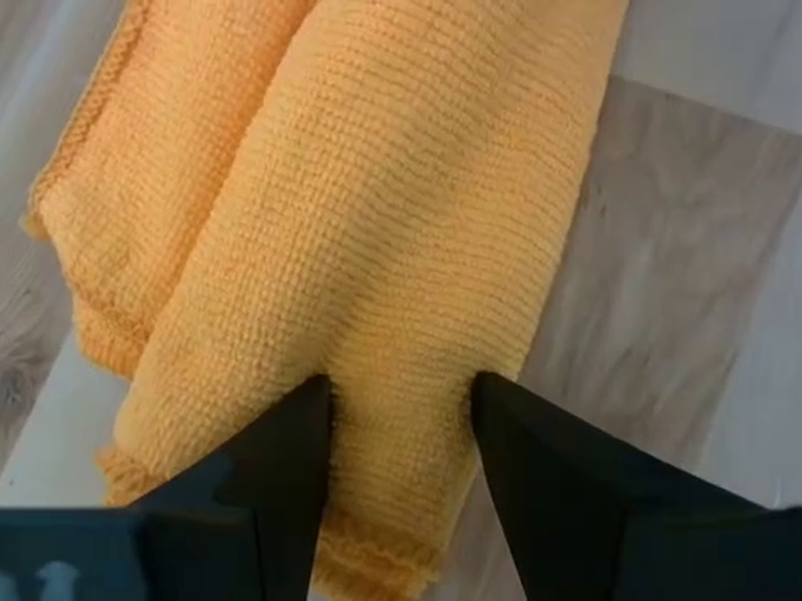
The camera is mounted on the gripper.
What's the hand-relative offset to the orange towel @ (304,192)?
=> Left by 0.7 in / up by 1.6 in / forward by 0.0 in
